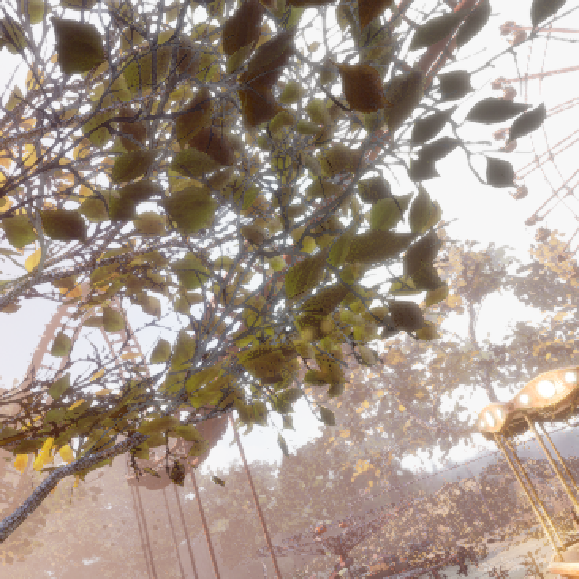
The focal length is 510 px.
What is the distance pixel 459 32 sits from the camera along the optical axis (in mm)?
2226

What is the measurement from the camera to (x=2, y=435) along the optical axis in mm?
3332

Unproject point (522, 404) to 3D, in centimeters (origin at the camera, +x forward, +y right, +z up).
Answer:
(1179, 516, -262)

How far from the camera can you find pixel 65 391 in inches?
142

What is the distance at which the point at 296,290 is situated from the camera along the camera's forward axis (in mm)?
2236

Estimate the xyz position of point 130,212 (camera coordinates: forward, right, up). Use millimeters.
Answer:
(1765, -570, 268)

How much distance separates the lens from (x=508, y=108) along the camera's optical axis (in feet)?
8.50

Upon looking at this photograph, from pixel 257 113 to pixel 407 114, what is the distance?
2.00 feet

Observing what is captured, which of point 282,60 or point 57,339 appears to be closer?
point 282,60

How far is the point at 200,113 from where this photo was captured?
67.4 inches

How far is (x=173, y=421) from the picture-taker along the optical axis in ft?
7.69

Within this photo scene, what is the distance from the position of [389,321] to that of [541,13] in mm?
1817

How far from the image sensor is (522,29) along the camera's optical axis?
57.0 metres

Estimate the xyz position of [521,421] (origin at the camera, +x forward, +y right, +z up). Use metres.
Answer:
(14.75, 6.43, -3.77)

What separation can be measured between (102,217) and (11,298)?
0.54 metres

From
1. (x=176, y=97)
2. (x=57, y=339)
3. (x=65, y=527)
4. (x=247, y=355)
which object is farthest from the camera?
(x=65, y=527)

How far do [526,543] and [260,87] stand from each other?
3340 cm

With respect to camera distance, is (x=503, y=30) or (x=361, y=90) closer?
(x=361, y=90)

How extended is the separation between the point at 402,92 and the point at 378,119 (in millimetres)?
439

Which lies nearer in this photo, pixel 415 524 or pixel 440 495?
pixel 415 524

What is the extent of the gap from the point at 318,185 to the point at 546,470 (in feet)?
202

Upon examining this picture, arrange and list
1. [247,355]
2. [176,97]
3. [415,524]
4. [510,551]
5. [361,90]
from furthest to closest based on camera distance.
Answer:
[415,524], [510,551], [176,97], [247,355], [361,90]

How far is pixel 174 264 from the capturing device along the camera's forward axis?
113 inches
